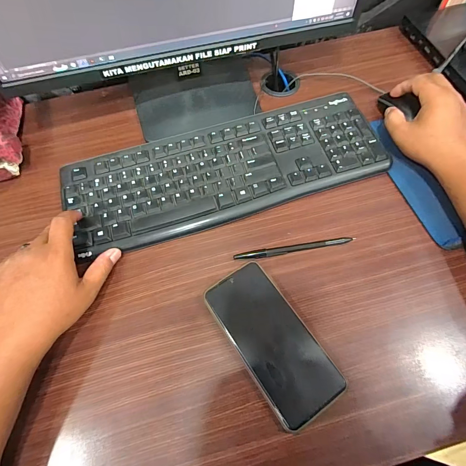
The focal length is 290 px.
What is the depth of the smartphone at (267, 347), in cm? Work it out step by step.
Opposite edges: (226, 276), (317, 415)
True span across the view ≈ 18.0 cm
Span in pixels = sqrt((317 - 226)^2 + (415 - 276)^2) = 166 px
Distance = focal length * true span / span in pixels = 290 * 18.0 / 166 = 31.4 cm
